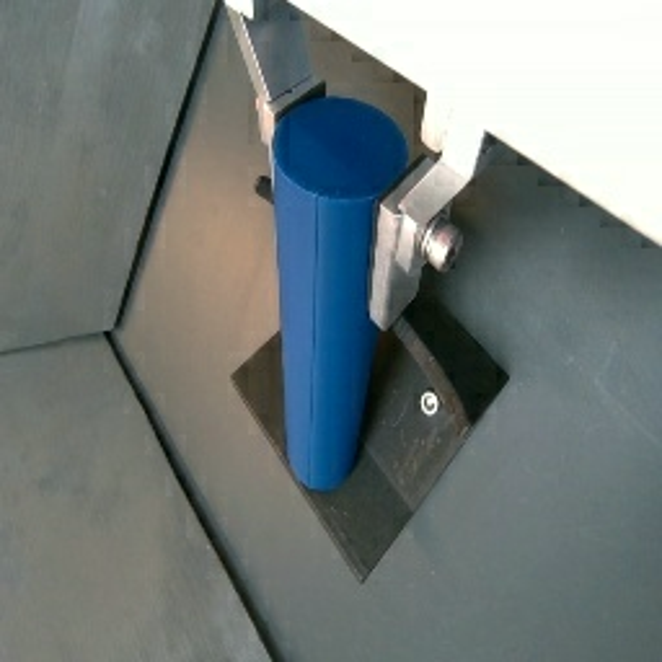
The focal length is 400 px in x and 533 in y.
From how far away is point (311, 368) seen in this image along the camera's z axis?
165 mm

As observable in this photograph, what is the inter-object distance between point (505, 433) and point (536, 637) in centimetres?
7.8

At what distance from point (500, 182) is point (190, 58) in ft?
0.760

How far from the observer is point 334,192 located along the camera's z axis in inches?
4.67

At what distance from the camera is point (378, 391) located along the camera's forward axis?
23.2 centimetres

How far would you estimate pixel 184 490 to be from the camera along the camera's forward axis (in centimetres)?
34.8

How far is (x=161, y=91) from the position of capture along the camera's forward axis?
0.304 meters

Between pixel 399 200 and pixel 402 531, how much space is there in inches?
6.83

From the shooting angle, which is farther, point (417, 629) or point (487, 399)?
point (417, 629)

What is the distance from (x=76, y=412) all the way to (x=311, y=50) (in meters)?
0.310

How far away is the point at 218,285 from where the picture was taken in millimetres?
309

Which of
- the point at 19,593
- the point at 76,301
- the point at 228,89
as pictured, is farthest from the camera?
the point at 76,301

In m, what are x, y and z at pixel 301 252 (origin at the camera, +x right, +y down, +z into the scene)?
(-0.007, -0.020, 0.133)

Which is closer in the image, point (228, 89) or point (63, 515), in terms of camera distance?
point (228, 89)

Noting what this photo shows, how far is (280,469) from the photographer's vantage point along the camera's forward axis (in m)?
0.286

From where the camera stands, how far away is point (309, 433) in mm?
192

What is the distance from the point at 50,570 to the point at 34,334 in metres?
0.166

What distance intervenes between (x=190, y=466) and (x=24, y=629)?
5.68 inches

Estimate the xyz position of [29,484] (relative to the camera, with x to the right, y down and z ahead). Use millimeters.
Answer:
(-251, 99, 341)

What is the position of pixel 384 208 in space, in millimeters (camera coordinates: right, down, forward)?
(17, -25, 111)

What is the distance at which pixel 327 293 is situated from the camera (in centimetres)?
13.9

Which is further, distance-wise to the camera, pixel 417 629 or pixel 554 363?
pixel 417 629

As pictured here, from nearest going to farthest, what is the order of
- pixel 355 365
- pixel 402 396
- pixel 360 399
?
1. pixel 355 365
2. pixel 360 399
3. pixel 402 396
